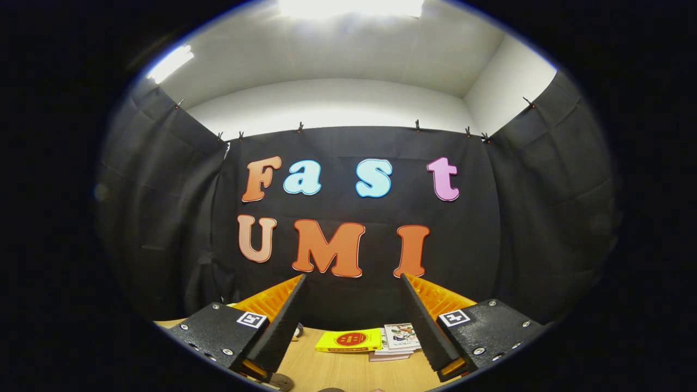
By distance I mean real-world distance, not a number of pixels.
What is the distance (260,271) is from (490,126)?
9.417ft

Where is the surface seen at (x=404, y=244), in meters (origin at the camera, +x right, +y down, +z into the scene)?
(0.251, 0.232, 0.837)

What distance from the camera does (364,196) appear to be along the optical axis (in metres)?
0.93

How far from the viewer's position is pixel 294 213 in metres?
0.94

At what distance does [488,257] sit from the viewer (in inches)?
30.41

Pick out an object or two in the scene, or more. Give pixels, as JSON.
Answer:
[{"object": "wooden table", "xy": [348, 370]}]

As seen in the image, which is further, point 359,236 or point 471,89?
point 471,89

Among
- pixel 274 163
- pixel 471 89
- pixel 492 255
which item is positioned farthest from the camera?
pixel 471 89

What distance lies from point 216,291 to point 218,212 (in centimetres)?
66.5

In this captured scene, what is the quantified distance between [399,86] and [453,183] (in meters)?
1.99

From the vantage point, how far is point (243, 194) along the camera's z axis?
1.03m

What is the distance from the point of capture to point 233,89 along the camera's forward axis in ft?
5.86

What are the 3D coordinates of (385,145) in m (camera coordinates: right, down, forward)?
(0.194, -0.401, 1.011)

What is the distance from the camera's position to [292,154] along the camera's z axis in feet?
3.51

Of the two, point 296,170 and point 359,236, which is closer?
point 359,236

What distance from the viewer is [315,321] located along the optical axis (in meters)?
0.75

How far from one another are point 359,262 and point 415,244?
0.967 ft

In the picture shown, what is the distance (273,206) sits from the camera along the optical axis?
3.205 feet
